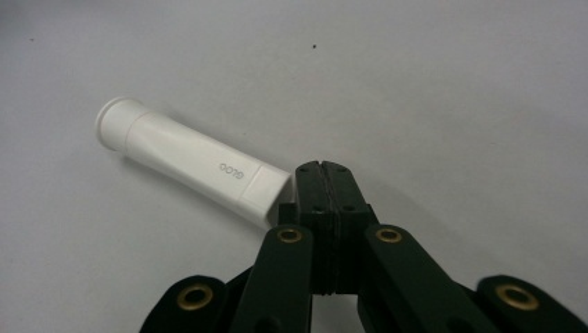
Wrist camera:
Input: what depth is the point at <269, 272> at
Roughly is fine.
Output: 6 centimeters
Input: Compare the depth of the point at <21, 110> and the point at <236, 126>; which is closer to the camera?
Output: the point at <236, 126>
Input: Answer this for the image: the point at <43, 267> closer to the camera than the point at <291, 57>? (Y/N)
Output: Y
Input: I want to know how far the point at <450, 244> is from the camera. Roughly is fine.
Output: 11 centimeters
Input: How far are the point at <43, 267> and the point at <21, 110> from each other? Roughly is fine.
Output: 11 centimeters
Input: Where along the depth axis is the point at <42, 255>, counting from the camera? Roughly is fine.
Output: 13 centimeters
